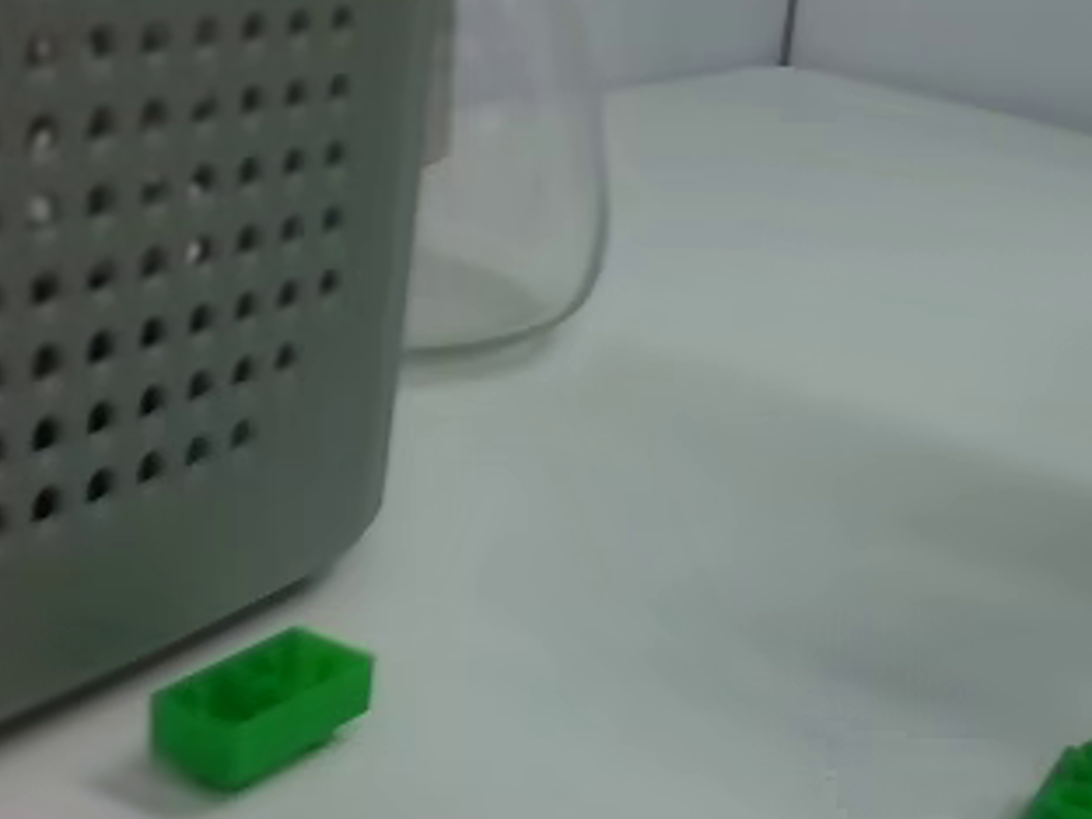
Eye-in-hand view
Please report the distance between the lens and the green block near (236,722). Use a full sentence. The range from the camera to the green block near (236,722) is 31.2 cm.
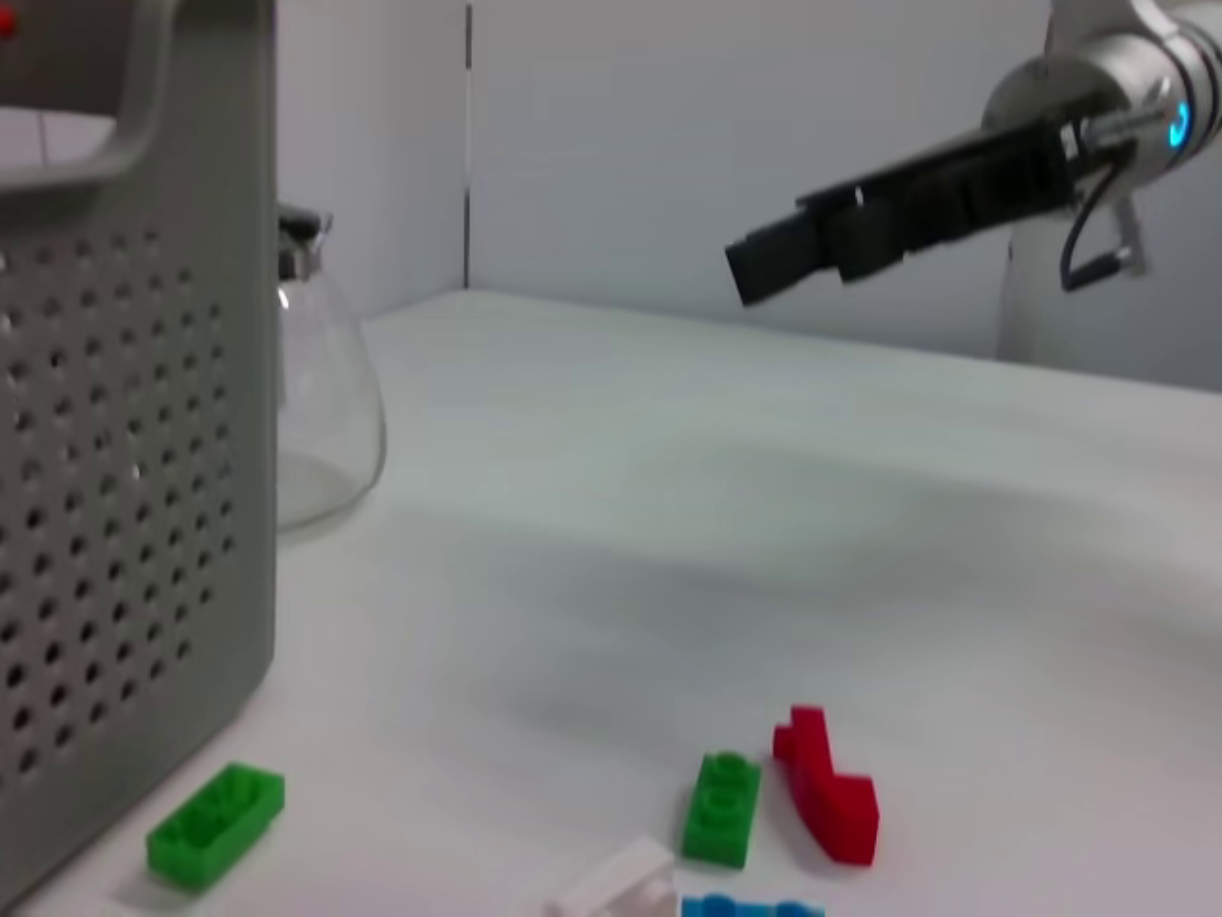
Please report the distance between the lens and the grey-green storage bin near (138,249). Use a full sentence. The range from the camera to the grey-green storage bin near (138,249) is 25.1 cm.
